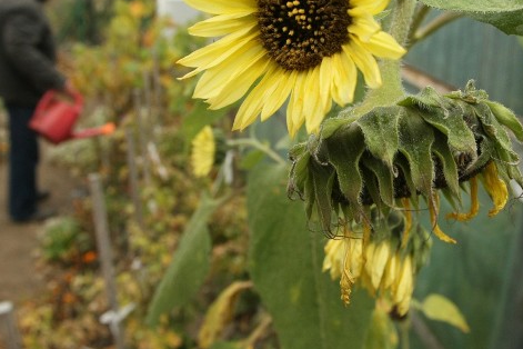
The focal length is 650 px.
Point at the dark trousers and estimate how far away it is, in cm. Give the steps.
Location: (22, 163)
Edge pixels: (21, 107), (22, 220)
Size in pixels = sqrt((22 - 21)^2 + (220 - 107)^2) = 113 px
Actual size: about 73.9 cm
Depth = focal length * actual size / size in pixels = 650 * 73.9 / 113 = 425.1 cm
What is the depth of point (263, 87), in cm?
106.0
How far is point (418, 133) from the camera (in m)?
1.008
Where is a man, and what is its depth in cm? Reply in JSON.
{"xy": [24, 73], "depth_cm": 403.1}
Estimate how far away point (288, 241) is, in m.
1.237
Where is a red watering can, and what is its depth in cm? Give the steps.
Location: (62, 119)
Edge pixels: (33, 111), (111, 131)
Size in pixels = sqrt((111 - 33)^2 + (131 - 111)^2) = 81 px
Actual size: about 46.2 cm
Depth = focal length * actual size / size in pixels = 650 * 46.2 / 81 = 370.7 cm
